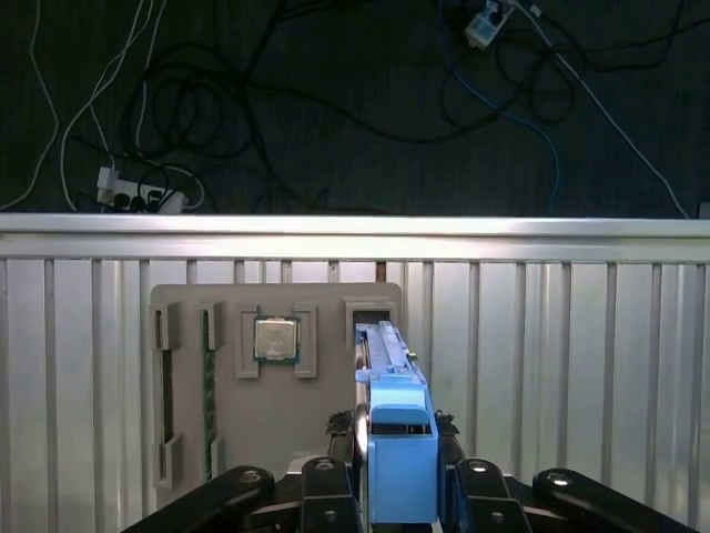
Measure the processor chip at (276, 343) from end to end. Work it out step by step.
Physical size ≈ 3.6 cm
Edges: (276, 317), (276, 361)
Apparent size = 361 − 317 = 44 px
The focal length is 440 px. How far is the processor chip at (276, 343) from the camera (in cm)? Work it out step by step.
Distance = focal length × physical size ÷ apparent size = 440 × 3.6 ÷ 44 = 36.0 cm
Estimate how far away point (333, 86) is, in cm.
115.7
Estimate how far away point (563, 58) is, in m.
1.174
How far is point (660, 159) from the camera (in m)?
1.194
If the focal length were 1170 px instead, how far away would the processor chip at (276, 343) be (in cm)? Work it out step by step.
Distance = focal length × physical size ÷ apparent size = 1170 × 3.6 ÷ 44 = 95.7 cm
